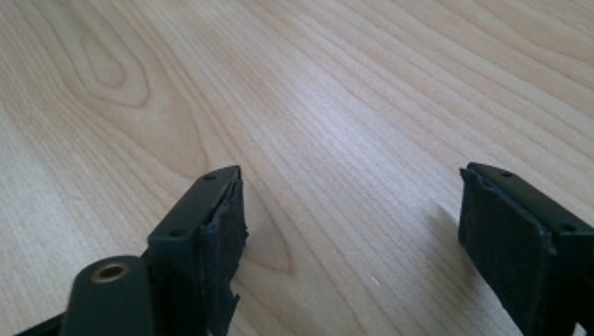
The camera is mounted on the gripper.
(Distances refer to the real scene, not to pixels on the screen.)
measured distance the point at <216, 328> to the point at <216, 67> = 95 mm.
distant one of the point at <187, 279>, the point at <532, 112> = The point at <532, 112>.
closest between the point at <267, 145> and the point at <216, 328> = The point at <216, 328>.
